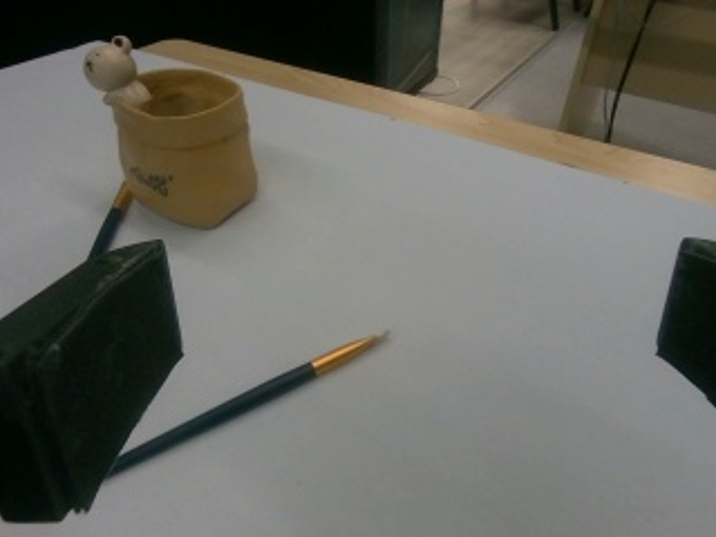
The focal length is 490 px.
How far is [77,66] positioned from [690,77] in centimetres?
141.6

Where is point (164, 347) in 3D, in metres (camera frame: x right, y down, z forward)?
(-0.034, 0.014, 0.086)

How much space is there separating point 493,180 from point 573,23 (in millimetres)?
3298

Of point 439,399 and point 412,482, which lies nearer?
point 412,482

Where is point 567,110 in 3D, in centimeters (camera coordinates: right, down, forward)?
(66.2, -49.9, 149.9)

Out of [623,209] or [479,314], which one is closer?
[479,314]

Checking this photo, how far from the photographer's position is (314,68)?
1.522 meters

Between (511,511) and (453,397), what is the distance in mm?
54

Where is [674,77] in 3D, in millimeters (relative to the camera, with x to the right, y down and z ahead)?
(858, -519, 1263)

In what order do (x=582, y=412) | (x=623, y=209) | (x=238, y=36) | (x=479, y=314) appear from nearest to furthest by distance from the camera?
(x=582, y=412), (x=479, y=314), (x=623, y=209), (x=238, y=36)

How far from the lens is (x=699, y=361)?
78mm

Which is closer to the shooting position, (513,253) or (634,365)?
(634,365)

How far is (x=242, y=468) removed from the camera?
20.1 cm

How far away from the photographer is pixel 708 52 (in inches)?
47.08

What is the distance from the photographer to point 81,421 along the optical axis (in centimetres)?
6.5

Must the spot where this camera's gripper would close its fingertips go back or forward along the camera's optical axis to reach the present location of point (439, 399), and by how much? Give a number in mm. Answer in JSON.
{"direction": "forward", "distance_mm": 111}

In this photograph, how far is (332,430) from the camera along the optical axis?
213mm

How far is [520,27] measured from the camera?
2936mm

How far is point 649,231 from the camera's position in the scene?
1.025ft

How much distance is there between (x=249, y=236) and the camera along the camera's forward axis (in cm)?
31.4

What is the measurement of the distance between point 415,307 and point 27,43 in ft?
4.055

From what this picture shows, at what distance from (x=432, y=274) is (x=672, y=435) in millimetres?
142

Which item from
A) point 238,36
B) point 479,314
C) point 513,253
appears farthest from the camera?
point 238,36

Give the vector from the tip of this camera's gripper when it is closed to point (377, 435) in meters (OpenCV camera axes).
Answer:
(-0.007, 0.066, 0.099)

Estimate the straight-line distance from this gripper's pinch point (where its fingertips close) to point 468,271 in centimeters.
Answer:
18.2

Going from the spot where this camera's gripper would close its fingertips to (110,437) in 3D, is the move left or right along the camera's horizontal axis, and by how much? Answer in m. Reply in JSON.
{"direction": "left", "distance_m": 0.050}

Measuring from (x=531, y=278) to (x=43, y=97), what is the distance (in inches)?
18.66
